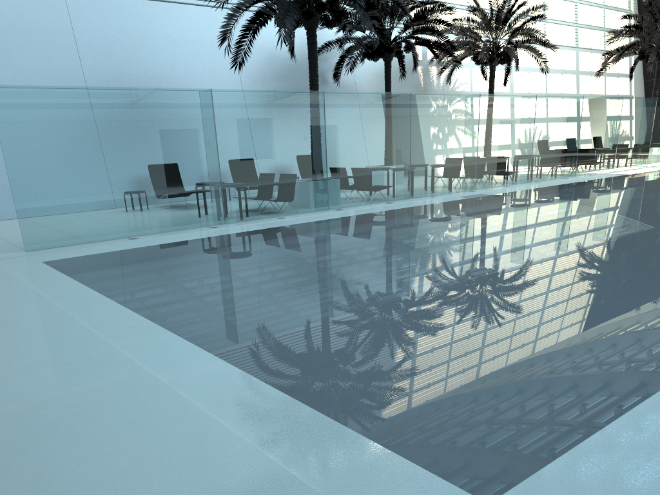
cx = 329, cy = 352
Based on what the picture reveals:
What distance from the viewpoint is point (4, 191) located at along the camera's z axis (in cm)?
1458

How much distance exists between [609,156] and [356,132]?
12819 mm

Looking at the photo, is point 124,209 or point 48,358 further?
point 124,209

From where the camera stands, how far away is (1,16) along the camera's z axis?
1438cm

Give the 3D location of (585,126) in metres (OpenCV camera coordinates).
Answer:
(9.01, -7.97, 19.81)

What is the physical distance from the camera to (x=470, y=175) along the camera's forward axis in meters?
16.6

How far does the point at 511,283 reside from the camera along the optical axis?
6540mm

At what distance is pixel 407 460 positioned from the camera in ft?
10.1

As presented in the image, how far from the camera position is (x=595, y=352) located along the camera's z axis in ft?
14.6

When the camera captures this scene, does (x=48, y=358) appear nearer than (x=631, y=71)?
Yes

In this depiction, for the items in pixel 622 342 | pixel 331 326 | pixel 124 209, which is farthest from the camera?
pixel 124 209

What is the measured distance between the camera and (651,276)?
658 cm

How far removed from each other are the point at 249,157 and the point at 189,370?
346 inches

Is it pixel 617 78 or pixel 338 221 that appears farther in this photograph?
pixel 617 78

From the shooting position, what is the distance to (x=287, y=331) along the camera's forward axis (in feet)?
17.2

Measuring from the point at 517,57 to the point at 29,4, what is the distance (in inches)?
631

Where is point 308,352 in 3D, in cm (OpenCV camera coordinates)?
(-18, 0, 471)

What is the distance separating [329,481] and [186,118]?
10022 millimetres

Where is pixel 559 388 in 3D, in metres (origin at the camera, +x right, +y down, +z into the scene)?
(1.57, 0.25, 3.85)

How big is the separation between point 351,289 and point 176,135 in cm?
642

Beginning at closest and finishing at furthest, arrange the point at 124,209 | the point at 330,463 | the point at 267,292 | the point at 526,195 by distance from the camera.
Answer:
the point at 330,463 < the point at 267,292 < the point at 124,209 < the point at 526,195

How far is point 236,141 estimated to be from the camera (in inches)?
462

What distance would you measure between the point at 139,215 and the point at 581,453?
387 inches
